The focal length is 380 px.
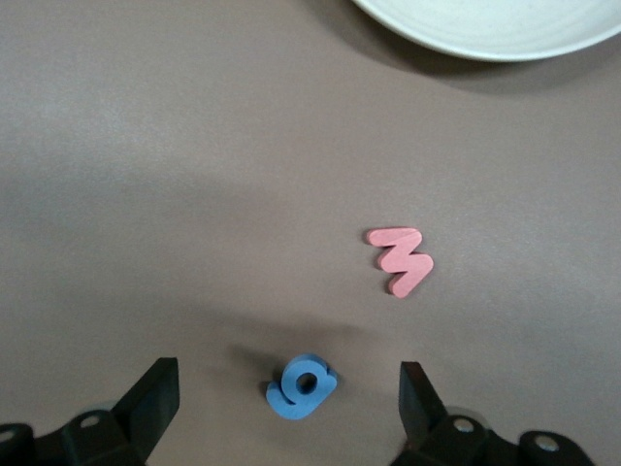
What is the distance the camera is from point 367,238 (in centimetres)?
18.7

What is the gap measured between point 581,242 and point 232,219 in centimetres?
17.7

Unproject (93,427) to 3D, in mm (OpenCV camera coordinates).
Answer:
(-60, 52, 101)

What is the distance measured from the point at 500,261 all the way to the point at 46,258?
0.749 feet

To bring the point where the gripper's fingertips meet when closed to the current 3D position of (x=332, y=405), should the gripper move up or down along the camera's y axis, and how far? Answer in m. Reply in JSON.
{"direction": "down", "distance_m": 0.024}

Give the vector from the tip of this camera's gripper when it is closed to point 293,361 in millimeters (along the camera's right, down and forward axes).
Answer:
(0, 0, 23)

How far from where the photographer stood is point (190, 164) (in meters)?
0.18

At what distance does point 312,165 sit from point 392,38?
0.07 metres

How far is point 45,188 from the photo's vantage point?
0.18 meters

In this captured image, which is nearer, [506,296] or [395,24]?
[395,24]

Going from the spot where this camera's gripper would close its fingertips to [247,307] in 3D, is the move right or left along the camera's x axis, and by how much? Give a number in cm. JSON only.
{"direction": "left", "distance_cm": 2.3}

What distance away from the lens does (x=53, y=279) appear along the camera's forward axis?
0.19 metres

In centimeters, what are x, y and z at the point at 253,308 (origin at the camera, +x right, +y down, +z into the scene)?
(-3.0, 3.6, 18.9)

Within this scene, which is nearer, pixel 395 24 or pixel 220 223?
pixel 395 24

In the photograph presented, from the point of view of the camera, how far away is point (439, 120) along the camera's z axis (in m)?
0.18

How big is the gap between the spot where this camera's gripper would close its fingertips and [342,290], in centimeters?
5.0

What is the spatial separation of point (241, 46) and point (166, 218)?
0.09m

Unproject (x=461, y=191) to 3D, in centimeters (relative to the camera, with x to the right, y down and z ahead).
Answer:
(7.4, -2.3, 18.8)

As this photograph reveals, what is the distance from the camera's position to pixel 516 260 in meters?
0.19

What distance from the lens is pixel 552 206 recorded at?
189mm

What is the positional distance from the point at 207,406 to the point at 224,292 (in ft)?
0.20

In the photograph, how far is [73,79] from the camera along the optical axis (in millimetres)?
182

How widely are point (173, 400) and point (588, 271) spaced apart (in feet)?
0.67

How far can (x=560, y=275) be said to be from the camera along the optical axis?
19.1 cm
